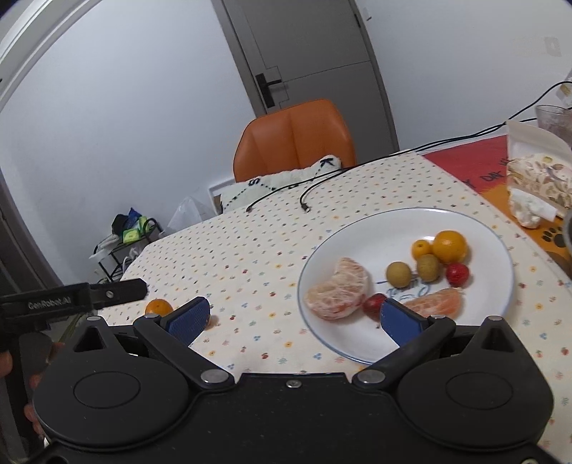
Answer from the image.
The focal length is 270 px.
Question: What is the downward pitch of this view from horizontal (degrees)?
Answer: 27

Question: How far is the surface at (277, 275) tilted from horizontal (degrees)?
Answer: 0

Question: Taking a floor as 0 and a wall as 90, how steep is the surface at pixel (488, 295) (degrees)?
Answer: 45

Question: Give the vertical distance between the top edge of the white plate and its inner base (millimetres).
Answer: 33

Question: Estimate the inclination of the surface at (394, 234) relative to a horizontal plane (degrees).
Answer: 41

